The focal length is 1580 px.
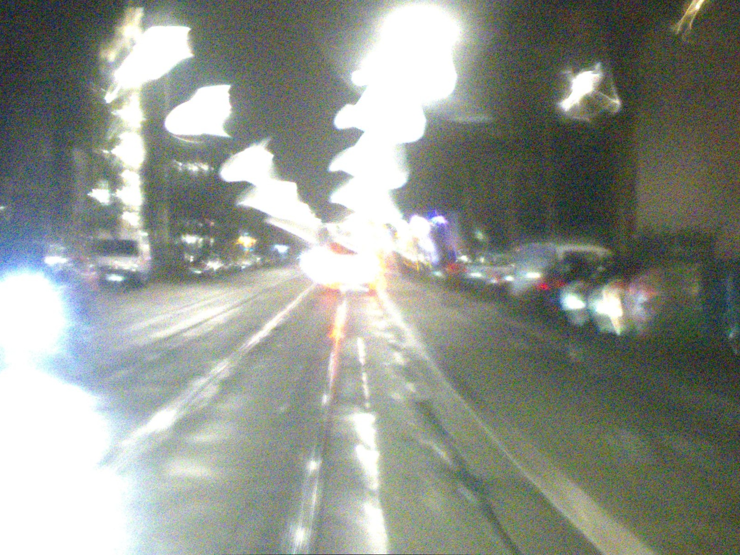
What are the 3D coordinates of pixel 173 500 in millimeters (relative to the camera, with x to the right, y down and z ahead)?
(-1181, 1329, 9501)

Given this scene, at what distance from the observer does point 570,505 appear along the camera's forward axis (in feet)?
31.6

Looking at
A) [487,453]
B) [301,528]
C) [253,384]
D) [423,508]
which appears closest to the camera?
[301,528]

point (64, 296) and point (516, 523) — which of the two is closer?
point (516, 523)

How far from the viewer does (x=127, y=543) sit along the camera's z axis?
26.3 feet

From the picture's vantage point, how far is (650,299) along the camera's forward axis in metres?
29.2

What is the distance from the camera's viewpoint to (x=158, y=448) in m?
11.8

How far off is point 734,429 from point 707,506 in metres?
5.04

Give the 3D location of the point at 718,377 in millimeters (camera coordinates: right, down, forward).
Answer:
(4083, 1164, 18616)

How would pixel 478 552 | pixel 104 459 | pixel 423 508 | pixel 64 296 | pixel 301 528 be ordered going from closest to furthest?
pixel 478 552 < pixel 301 528 < pixel 423 508 < pixel 104 459 < pixel 64 296

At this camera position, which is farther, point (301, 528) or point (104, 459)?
point (104, 459)

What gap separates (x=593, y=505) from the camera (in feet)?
31.4

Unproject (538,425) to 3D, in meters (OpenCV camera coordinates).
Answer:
(1.48, 1.30, 13.96)

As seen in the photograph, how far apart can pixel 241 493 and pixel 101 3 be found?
101 ft

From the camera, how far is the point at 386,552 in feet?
26.1

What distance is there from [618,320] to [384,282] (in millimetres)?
30138

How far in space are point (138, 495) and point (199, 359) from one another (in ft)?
39.3

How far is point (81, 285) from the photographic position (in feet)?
68.6

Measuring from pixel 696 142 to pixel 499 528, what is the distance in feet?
216

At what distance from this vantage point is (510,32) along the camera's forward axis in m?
43.5

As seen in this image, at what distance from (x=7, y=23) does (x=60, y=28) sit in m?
5.47

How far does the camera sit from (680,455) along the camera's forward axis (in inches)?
473
